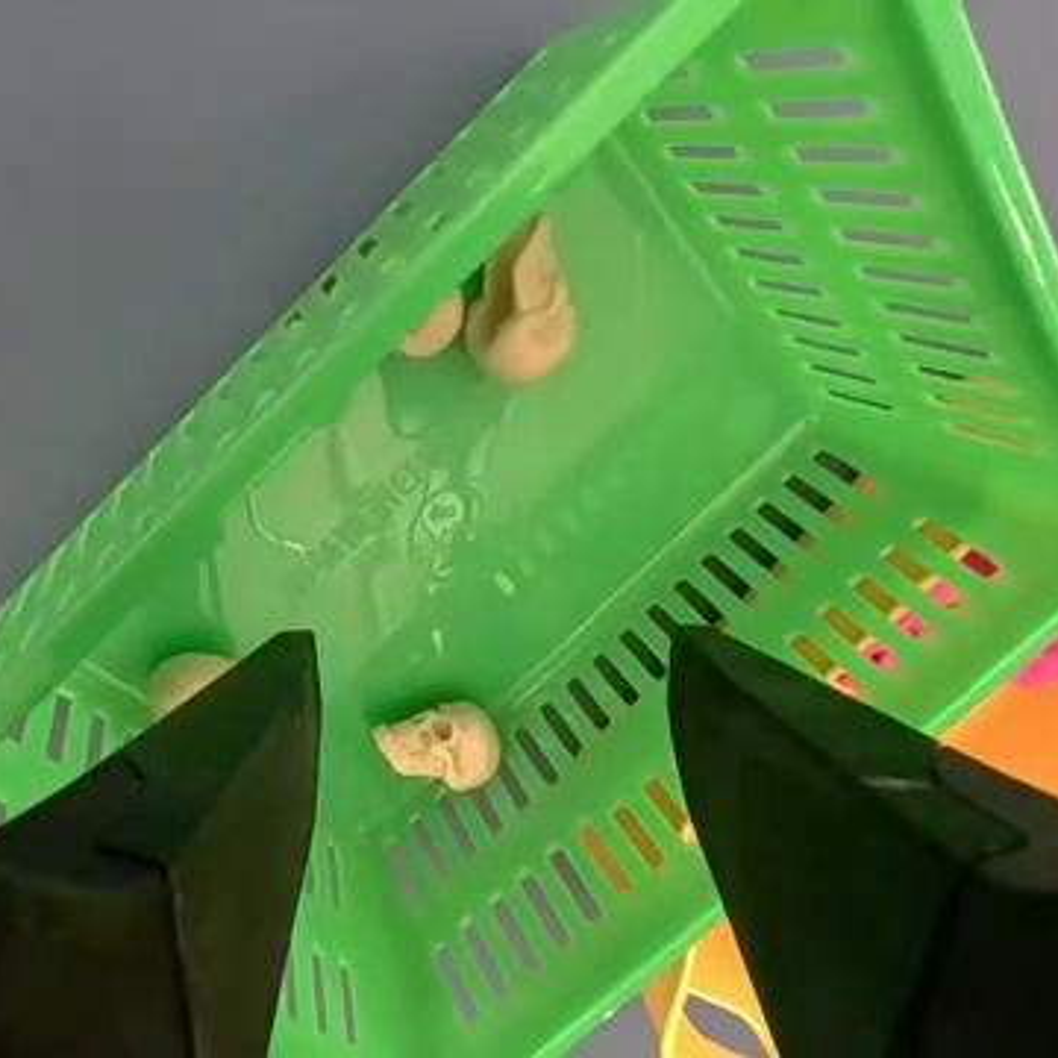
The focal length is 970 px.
Operator: How much is the width of the cream skull at pixel (442, 745)?
Robot: 19 millimetres
Operator: Let me know the depth of the green tray at pixel (821, 465).
Robot: 177 millimetres
